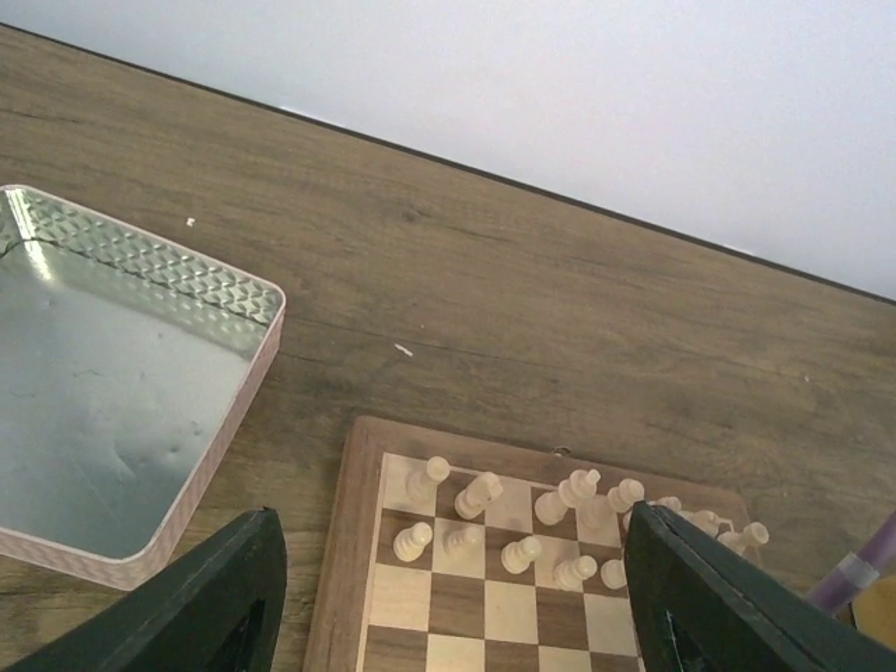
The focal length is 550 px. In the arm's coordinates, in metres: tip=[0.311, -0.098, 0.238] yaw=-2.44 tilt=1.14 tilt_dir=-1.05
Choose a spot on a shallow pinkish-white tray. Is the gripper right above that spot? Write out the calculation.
Shallow pinkish-white tray: at (142, 343)
Going straight down, the gripper lands: below the image
Offset right in the image ~ -0.123 m
Offset up in the image ~ 0.176 m
Image right, in the arm's axes = (cos(yaw), sin(yaw)) = (cos(-2.44), sin(-2.44)) = (-0.764, -0.645)
Image up, in the arm's axes = (-sin(yaw), cos(yaw)) = (0.645, -0.764)
Move = offset right * image right + offset up * image up = -0.123 * (-0.764, -0.645) + 0.176 * (0.645, -0.764) = (0.207, -0.055) m
Target = tip + move = (0.311, -0.098) + (0.207, -0.055) = (0.518, -0.153) m
Distance to move = sqrt(0.207**2 + (-0.055)**2) = 0.214 m
Lined up (within 0.02 m)? 0.214 >= 0.02, so no
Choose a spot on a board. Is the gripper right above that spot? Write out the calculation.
Board: at (437, 612)
Going straight down, the gripper lands: below the image
Offset right in the image ~ 0.063 m
Offset up in the image ~ 0.033 m
Image right, in the arm's axes = (cos(yaw), sin(yaw)) = (cos(-2.44), sin(-2.44)) = (-0.764, -0.645)
Image up, in the arm's axes = (-sin(yaw), cos(yaw)) = (0.645, -0.764)
Move = offset right * image right + offset up * image up = 0.063 * (-0.764, -0.645) + 0.033 * (0.645, -0.764) = (-0.027, -0.066) m
Target = tip + move = (0.311, -0.098) + (-0.027, -0.066) = (0.284, -0.164) m
Distance to move = sqrt((-0.027)**2 + (-0.066)**2) = 0.071 m
Lined up (within 0.02 m)? 0.071 >= 0.02, so no
